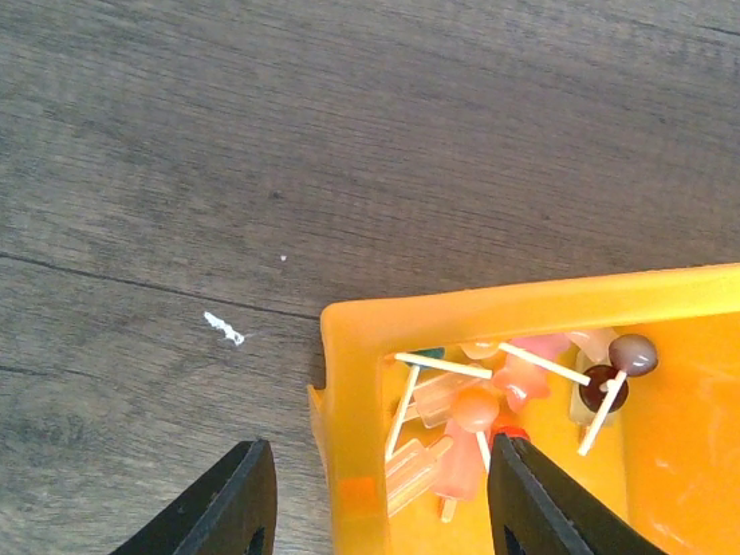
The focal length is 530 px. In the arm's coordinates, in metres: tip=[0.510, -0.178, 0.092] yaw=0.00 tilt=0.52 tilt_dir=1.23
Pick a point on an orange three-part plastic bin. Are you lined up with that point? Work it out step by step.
Orange three-part plastic bin: at (699, 467)
Spot straight below the gripper: (383, 469)
Offset right in the image ~ 0.107 m
Offset up in the image ~ -0.020 m
Image right, in the arm's axes = (cos(yaw), sin(yaw)) = (cos(0.00), sin(0.00)) = (1.000, 0.000)
Image up, in the arm's axes = (-sin(yaw), cos(yaw)) = (0.000, 1.000)
Move = offset right * image right + offset up * image up = 0.107 * (1.000, 0.000) + (-0.020) * (0.000, 1.000) = (0.107, -0.020) m
Target = tip + move = (0.510, -0.178) + (0.107, -0.020) = (0.617, -0.198) m
Length of the move = sqrt(0.107**2 + (-0.020)**2) = 0.109 m
Lined up (within 0.02 m)? 0.109 >= 0.02, so no
